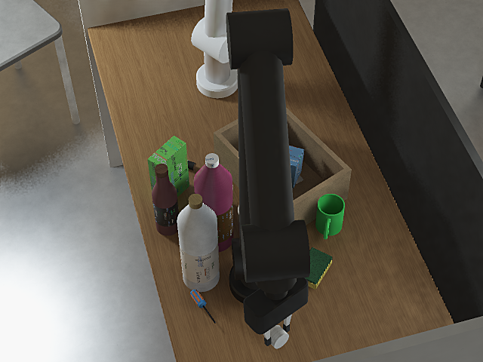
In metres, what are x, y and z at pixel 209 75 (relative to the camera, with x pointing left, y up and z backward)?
(0.088, 0.291, -2.536)

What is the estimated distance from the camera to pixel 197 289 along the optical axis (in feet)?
7.167

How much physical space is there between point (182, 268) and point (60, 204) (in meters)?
1.122

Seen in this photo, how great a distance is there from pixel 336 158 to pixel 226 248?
35.0 cm

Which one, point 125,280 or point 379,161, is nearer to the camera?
point 379,161

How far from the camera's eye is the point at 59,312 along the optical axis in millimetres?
2915

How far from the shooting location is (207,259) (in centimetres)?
208.7

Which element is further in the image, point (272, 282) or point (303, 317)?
point (303, 317)

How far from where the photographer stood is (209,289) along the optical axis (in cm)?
219.1

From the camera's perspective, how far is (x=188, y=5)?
9.142ft

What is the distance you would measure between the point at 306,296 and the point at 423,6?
7.911ft

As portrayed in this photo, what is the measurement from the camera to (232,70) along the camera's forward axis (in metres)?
2.586

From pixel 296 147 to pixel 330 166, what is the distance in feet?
0.463

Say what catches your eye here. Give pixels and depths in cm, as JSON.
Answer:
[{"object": "screwdriver", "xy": [200, 301], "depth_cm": 215.3}, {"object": "bottle", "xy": [217, 197], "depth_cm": 208.1}]

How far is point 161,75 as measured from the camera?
2.625 metres

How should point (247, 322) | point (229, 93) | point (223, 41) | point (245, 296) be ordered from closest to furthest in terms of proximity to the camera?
point (247, 322)
point (245, 296)
point (223, 41)
point (229, 93)

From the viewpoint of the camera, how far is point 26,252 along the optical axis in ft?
10.017

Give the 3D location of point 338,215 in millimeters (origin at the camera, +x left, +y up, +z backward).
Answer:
(-233, -83, -2224)
